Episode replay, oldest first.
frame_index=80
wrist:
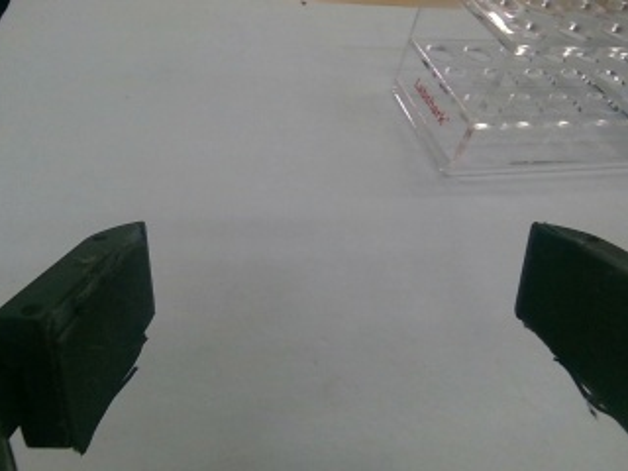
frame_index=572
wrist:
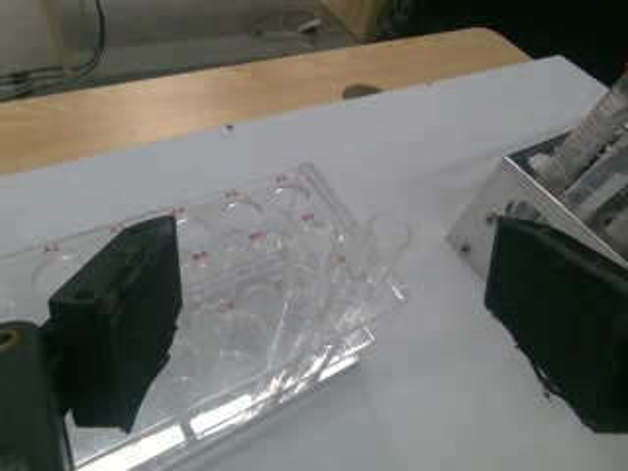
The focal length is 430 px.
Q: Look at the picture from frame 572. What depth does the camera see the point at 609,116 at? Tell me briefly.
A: 22.0 cm, roughly.
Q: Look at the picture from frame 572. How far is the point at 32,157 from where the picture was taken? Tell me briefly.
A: Its depth is about 28.8 cm.
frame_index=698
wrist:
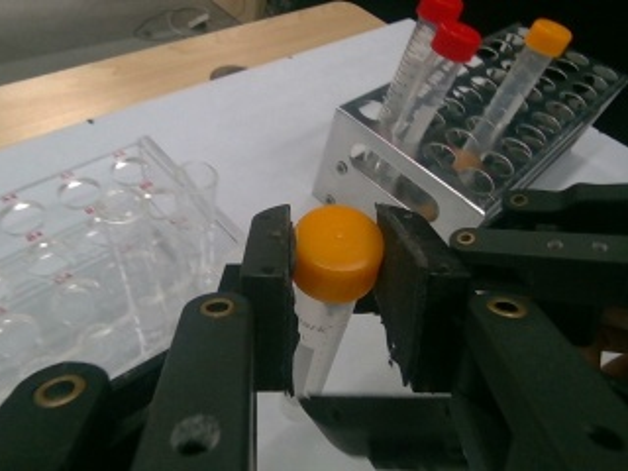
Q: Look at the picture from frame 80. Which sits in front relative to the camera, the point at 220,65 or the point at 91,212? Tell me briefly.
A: Pretty sure it's the point at 91,212.
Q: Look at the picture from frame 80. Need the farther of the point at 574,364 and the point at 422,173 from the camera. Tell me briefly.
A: The point at 422,173 lies farther out.
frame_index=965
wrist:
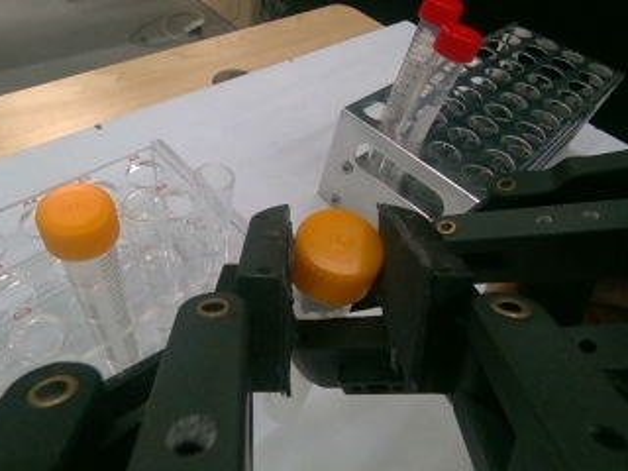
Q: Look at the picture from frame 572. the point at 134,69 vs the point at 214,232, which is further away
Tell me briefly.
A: That's the point at 134,69.
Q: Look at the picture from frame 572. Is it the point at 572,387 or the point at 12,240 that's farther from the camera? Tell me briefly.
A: The point at 12,240 sits farther back.
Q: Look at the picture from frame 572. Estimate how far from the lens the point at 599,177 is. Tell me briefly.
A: Roughly 20.8 cm.
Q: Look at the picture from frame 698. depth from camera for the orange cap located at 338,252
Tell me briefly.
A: Maybe 9.3 cm.
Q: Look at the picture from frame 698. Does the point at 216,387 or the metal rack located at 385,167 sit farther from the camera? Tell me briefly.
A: That would be the metal rack located at 385,167.
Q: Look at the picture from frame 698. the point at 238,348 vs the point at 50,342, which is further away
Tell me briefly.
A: The point at 50,342, it's more distant.
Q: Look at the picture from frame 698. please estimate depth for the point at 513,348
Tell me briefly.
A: Approximately 6.2 cm.
